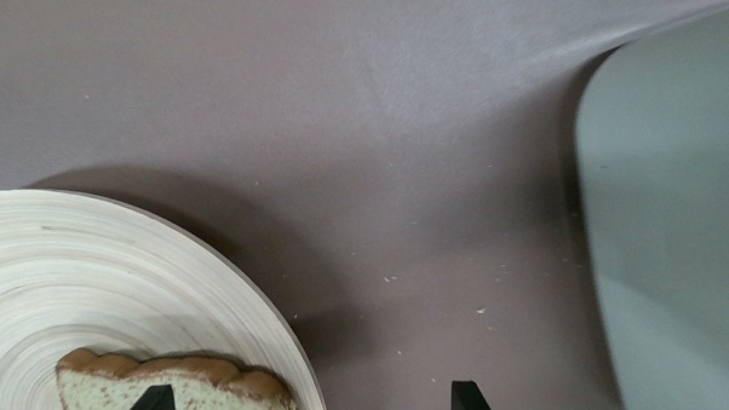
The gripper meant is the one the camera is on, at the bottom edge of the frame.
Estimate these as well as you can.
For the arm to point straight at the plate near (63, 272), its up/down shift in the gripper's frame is 2.1 cm up.
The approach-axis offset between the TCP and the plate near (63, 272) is 9.6 cm.
